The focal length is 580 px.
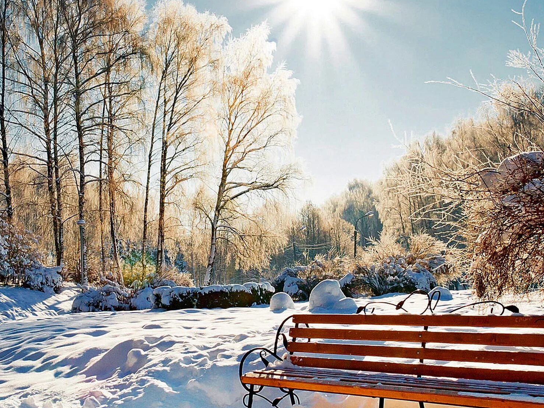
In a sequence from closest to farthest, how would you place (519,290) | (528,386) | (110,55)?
(528,386) < (519,290) < (110,55)

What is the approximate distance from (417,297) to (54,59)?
44.2 ft

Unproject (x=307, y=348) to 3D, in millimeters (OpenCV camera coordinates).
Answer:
(272, 1193, 4923)

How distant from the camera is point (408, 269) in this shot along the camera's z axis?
14093mm

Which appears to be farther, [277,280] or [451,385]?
[277,280]

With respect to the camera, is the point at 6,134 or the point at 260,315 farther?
the point at 6,134

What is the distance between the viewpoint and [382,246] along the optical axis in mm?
18516

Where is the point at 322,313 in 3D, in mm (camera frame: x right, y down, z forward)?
(509, 1152, 6320)

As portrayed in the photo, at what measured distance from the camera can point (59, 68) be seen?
17359 millimetres

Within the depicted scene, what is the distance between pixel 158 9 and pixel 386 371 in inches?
641

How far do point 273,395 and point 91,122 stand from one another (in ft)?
47.8

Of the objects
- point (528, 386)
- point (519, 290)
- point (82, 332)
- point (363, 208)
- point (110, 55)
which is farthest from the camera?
point (363, 208)

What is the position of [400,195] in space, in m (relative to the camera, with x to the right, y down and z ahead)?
(1.09, -0.08, 5.25)

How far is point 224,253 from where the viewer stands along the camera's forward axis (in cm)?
1894

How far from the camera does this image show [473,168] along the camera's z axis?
474cm

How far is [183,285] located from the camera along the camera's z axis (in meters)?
15.0

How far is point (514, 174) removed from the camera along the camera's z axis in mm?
4300

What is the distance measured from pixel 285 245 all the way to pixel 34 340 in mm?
11396

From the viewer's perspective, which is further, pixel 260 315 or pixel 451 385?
pixel 260 315

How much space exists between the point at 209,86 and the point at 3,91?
6.68m

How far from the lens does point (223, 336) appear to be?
6503 mm

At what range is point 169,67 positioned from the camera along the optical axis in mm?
18024

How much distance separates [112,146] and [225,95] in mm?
3977
